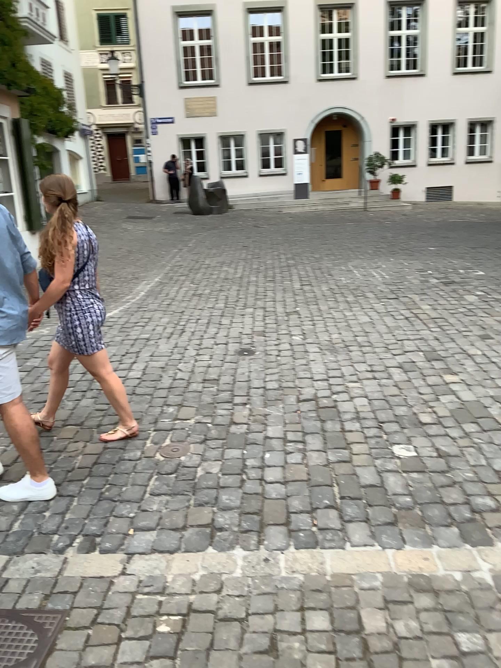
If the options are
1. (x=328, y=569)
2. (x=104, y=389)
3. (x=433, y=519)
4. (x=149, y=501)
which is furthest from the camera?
(x=104, y=389)

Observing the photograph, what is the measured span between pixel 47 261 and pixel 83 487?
1.24 meters

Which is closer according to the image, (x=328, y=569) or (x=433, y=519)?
(x=328, y=569)

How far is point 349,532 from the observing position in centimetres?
261

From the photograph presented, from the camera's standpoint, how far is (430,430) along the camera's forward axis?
3.51 m

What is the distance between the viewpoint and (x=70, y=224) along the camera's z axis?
3.09 metres

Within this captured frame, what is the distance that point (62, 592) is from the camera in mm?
2285

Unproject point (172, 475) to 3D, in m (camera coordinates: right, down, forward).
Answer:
(-0.45, 0.80, 3.13)

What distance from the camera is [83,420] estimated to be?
3844mm

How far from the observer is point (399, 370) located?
4465mm

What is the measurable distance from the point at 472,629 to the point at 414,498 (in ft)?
2.72

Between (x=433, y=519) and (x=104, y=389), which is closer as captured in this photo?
(x=433, y=519)

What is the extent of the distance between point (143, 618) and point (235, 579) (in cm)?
40

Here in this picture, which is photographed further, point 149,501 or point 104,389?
point 104,389

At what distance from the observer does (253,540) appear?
2.58 metres

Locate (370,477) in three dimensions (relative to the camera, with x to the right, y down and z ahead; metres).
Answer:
(0.65, 0.79, 3.04)

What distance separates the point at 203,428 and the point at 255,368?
111 centimetres

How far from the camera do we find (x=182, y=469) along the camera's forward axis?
318cm

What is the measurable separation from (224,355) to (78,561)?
2.67 metres

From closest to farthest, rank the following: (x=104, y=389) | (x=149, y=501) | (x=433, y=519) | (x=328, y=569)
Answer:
(x=328, y=569), (x=433, y=519), (x=149, y=501), (x=104, y=389)

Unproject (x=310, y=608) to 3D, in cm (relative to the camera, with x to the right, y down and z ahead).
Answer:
(23, 108, 218)

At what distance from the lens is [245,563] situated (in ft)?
7.98

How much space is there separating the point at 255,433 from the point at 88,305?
1310 millimetres
